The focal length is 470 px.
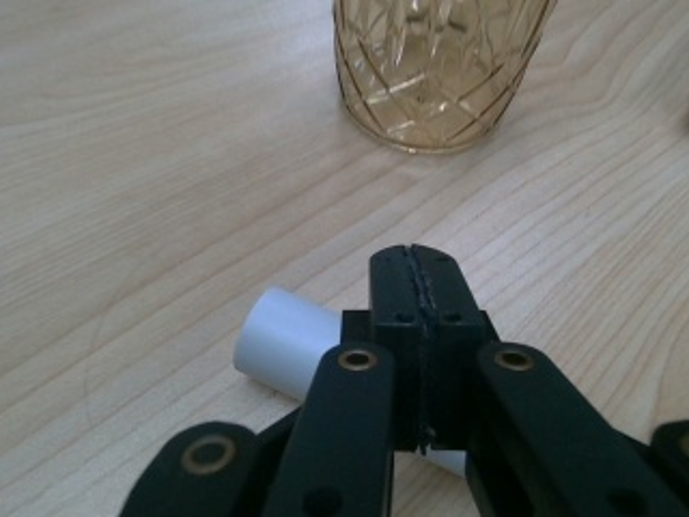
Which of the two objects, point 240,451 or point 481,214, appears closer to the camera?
point 240,451

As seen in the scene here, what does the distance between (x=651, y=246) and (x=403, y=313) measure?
0.13 meters

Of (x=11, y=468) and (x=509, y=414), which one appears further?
(x=11, y=468)

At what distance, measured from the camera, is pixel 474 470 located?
7.4 centimetres

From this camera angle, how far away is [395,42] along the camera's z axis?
14.3cm

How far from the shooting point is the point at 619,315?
149 millimetres

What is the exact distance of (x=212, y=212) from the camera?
166mm

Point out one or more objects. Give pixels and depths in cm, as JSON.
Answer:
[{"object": "white toothbrush", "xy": [280, 341], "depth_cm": 12.1}]

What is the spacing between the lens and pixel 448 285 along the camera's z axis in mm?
89

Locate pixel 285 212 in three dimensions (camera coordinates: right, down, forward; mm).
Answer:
(-21, -16, 166)

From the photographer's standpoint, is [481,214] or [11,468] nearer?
[11,468]

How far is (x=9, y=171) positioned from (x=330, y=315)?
13.5 cm

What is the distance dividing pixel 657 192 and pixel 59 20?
0.26 m

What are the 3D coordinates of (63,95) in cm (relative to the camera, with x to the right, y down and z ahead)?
(-11.4, -6.6, 19.2)

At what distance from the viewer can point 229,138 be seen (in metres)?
0.18

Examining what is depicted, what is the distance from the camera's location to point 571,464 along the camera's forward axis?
51 mm

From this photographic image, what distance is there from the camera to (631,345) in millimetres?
144

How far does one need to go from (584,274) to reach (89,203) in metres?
0.17
